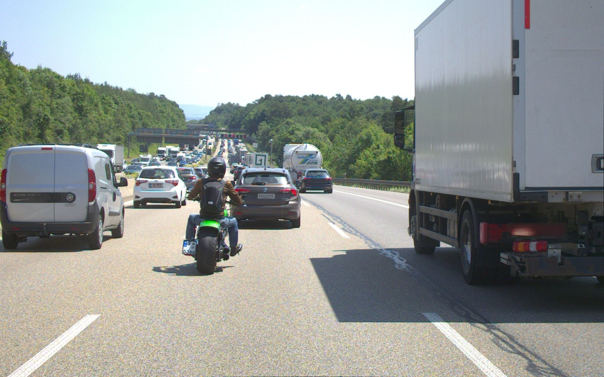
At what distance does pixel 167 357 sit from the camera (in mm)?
8701

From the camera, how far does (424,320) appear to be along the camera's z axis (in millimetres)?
10999

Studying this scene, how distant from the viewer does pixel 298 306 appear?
39.0ft

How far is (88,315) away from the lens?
11071mm

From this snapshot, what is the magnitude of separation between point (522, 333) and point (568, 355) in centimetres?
117

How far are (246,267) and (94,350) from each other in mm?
7542

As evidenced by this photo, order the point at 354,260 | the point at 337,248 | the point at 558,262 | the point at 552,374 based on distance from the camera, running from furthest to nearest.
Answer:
the point at 337,248 → the point at 354,260 → the point at 558,262 → the point at 552,374

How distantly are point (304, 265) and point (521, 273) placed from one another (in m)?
4.50

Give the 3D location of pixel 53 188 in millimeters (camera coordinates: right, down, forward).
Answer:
(-4201, 73, 18409)

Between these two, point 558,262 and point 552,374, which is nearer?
point 552,374

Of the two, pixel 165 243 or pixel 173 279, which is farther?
pixel 165 243

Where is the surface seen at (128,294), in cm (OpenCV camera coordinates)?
(-205, 130, 1285)

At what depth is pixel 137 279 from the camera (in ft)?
47.7

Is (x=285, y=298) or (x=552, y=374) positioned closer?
(x=552, y=374)

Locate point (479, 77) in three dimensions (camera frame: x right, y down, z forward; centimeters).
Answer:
(226, -134, 1360)

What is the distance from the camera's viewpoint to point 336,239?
74.8 feet

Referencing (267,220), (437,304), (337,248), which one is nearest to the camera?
(437,304)

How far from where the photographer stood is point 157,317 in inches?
434

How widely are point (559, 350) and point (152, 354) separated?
344 cm

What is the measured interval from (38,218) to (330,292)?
706 cm

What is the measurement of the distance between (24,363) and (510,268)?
657 centimetres

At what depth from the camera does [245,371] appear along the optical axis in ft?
26.5

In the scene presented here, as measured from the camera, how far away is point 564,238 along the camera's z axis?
11048 mm
